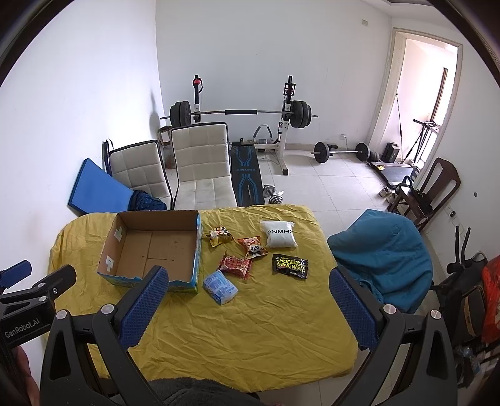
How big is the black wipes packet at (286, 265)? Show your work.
True size ≈ 12.5 cm
Opposite edges: (271, 263), (308, 270)
Size in the image = √((308 − 271)² + (270 − 263)²) = 38 px
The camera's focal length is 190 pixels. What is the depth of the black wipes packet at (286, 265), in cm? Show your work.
Depth = focal length × true size / size in the image = 190 × 12.5 / 38 = 62.5 cm
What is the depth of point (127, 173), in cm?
106.3
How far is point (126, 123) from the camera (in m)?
1.175
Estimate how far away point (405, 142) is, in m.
2.388
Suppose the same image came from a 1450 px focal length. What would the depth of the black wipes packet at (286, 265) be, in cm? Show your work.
Depth = focal length × true size / size in the image = 1450 × 12.5 / 38 = 477.0 cm
